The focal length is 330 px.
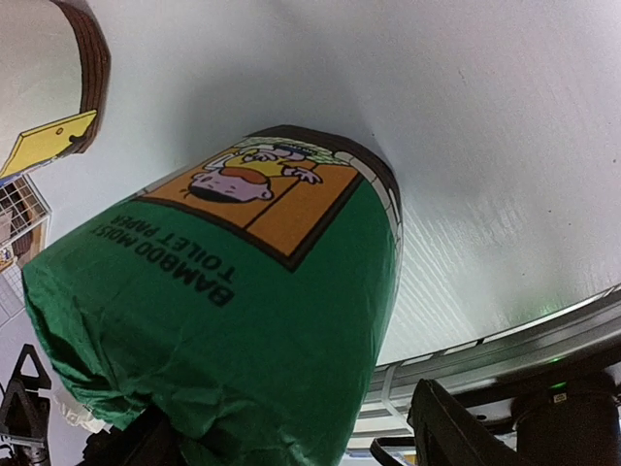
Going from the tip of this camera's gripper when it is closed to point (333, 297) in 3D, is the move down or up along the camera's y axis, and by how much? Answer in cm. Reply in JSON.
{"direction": "up", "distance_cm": 3.7}

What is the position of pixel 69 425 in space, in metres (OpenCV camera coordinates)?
(-0.620, 0.508, 0.629)

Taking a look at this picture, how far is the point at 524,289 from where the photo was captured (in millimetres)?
134

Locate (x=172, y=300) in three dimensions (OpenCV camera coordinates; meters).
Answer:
(-0.026, 0.013, 0.063)

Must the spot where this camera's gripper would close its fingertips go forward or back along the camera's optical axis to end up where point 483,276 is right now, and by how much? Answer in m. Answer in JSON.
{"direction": "forward", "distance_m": 0.046}

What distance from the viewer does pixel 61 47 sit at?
0.12 m

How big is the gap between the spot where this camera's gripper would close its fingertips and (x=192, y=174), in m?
0.08

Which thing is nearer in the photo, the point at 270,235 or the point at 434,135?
the point at 270,235

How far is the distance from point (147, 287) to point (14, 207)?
0.35 metres

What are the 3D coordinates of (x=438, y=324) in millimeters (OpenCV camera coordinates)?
(72, 49, 165)

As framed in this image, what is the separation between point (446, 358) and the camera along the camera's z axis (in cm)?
17.4

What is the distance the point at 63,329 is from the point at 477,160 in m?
0.15

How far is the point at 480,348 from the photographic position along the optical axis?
0.16 metres

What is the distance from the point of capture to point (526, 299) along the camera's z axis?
13.6 centimetres

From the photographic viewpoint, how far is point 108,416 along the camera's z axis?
0.08 metres

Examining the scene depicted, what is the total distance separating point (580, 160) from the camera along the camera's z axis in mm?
96

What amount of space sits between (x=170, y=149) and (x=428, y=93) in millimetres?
136

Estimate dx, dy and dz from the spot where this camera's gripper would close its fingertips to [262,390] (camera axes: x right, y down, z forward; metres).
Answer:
(-0.007, -0.022, -0.034)

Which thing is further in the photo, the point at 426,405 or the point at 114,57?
the point at 114,57

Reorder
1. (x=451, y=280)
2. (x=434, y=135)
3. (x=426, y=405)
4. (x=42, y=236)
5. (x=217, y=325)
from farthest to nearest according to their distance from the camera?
(x=42, y=236) → (x=451, y=280) → (x=434, y=135) → (x=426, y=405) → (x=217, y=325)

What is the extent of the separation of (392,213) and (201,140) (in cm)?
10.3

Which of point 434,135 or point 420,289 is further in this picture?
point 420,289

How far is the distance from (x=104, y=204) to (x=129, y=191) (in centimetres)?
4.3

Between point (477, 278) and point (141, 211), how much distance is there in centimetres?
14.1

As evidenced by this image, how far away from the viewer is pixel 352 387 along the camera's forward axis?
0.240 ft

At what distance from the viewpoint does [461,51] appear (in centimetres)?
9.7

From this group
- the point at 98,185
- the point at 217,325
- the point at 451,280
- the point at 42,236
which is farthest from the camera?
the point at 42,236
